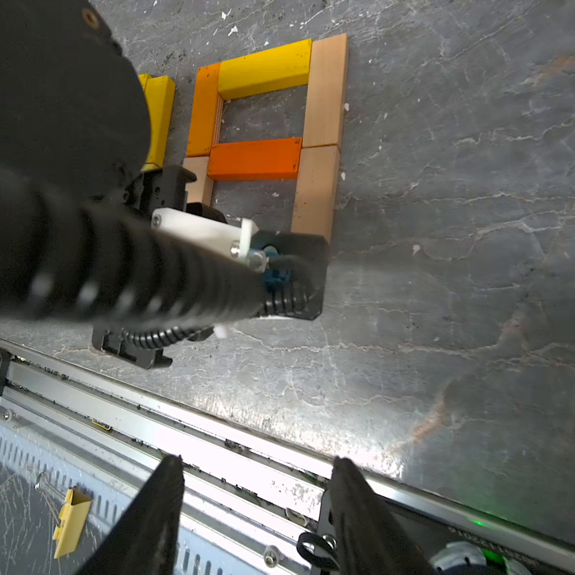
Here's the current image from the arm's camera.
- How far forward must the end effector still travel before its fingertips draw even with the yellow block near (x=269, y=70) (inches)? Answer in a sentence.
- The yellow block near (x=269, y=70) lies ahead of the gripper tips, along the gripper axis, by 10.9 inches.
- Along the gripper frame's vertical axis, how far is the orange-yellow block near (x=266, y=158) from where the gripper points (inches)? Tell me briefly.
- Shift 2.2 inches up.
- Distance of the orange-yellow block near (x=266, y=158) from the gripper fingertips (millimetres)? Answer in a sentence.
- The orange-yellow block near (x=266, y=158) is located 239 millimetres from the end effector's fingertips.
